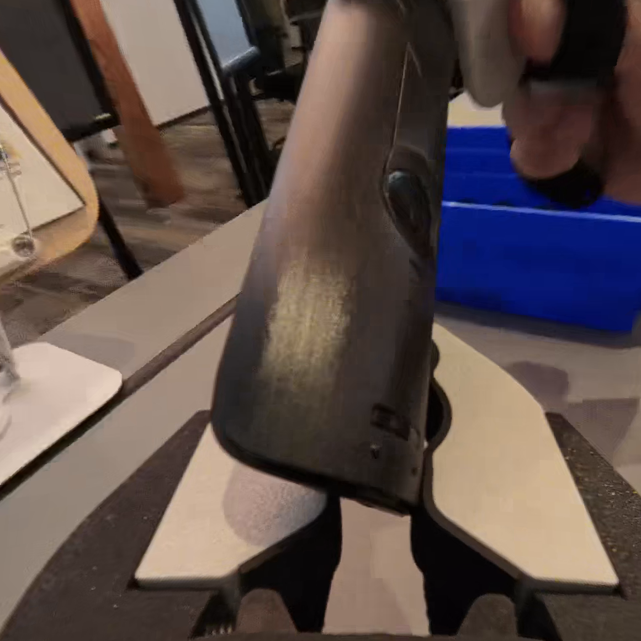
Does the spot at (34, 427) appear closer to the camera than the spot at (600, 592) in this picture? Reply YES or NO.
NO.
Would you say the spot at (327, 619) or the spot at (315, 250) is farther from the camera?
Farther: the spot at (327, 619)
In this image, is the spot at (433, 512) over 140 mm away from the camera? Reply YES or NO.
NO.
